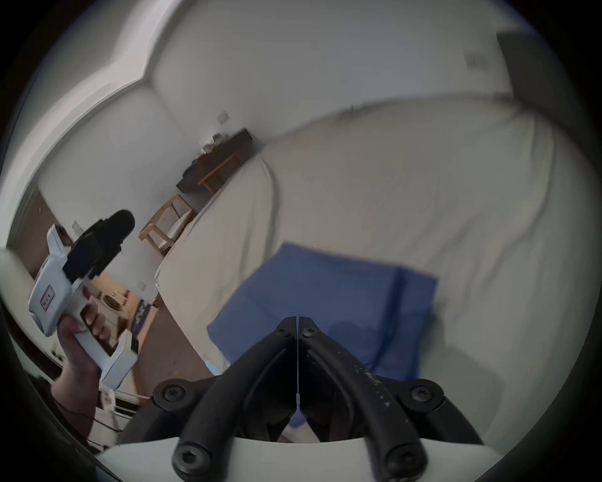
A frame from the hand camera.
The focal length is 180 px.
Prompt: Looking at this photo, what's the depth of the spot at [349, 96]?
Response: Approximately 97.2 centimeters

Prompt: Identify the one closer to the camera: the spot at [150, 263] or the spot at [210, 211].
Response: The spot at [210, 211]

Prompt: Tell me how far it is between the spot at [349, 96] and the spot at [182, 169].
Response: Approximately 203.1 centimeters

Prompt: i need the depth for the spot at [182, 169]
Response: Approximately 180.5 centimeters

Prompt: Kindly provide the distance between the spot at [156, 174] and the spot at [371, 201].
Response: Approximately 237.7 centimeters

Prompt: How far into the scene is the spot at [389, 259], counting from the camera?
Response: Approximately 20.8 centimeters

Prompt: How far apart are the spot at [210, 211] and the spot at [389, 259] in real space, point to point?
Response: Approximately 83.1 centimeters

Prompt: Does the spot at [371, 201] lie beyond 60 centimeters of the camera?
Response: No

